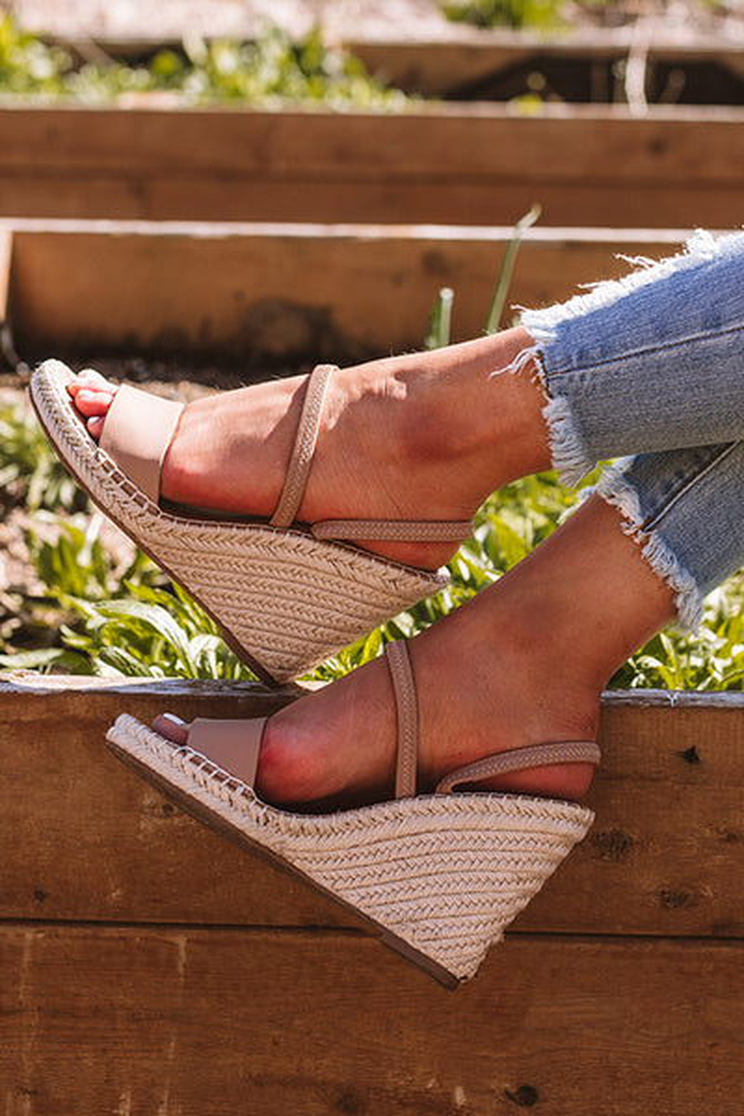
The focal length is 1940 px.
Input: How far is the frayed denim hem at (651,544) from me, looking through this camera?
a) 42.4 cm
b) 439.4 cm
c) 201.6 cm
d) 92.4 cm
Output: d)
